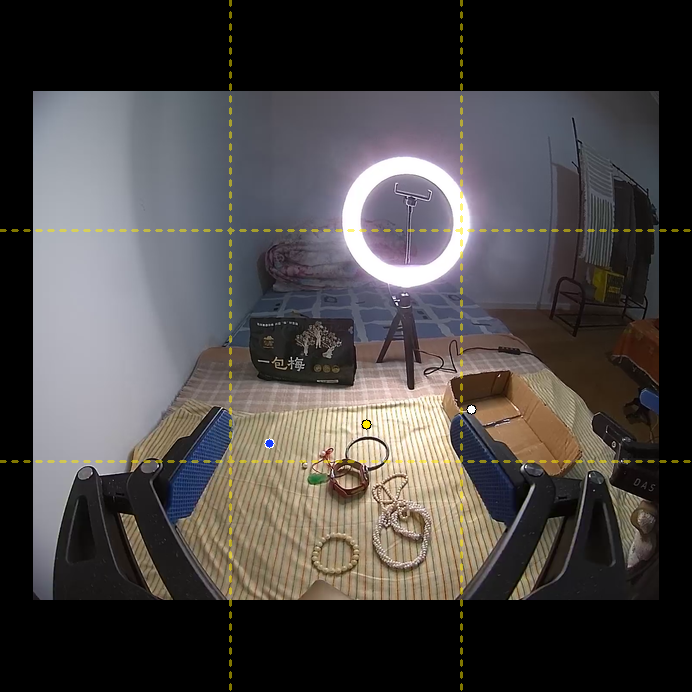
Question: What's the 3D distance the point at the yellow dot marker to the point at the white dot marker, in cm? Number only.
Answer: 21.2

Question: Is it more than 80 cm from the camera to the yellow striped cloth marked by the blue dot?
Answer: No.

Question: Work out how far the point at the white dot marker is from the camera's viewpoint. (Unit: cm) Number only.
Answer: 47.6

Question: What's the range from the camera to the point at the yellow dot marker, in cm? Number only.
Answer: 47.4

